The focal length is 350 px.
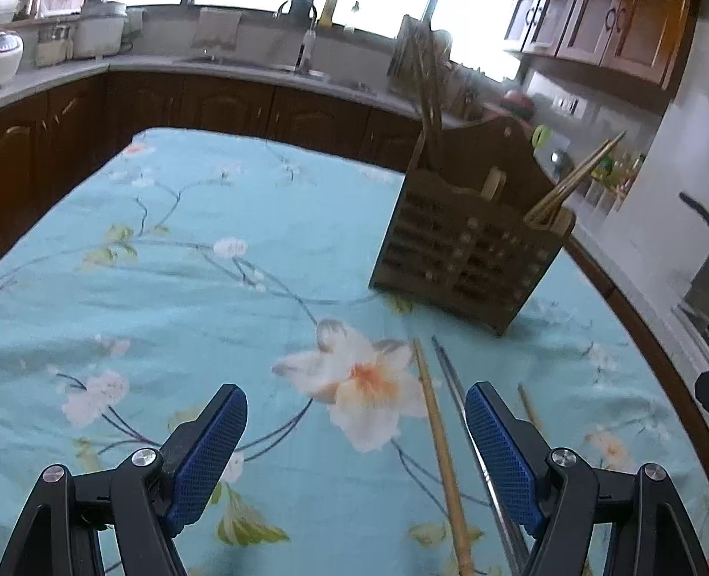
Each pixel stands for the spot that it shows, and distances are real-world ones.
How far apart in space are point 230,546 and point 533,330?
341 mm

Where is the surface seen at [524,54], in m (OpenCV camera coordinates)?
(0.828, -1.140, 1.283)

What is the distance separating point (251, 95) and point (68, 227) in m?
1.037

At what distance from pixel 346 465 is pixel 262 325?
0.378 feet

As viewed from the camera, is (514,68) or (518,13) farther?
(514,68)

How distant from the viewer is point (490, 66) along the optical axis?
1618 millimetres

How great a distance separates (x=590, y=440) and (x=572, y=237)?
51.1 centimetres

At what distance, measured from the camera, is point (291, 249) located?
329 millimetres

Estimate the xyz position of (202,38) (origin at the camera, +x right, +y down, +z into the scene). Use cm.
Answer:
(-74.8, -123.5, 129.5)

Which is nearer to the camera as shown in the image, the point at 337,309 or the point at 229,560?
the point at 229,560

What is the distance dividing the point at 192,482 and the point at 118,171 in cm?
43.7

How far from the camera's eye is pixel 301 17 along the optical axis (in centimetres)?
132.1

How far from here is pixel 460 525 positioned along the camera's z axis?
0.163 m

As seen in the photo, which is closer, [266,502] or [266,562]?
[266,562]

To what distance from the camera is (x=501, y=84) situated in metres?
1.602

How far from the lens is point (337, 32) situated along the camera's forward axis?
138.6 centimetres

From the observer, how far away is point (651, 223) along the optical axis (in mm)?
677

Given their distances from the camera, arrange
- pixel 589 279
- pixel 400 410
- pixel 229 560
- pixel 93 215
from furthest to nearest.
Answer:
pixel 589 279 → pixel 93 215 → pixel 400 410 → pixel 229 560

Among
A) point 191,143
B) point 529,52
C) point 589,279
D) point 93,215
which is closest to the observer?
point 93,215

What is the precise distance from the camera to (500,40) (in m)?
1.414

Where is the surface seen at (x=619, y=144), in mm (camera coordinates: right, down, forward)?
(1032, -563, 993)

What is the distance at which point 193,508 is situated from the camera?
6.6 cm

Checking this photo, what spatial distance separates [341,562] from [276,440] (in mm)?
77
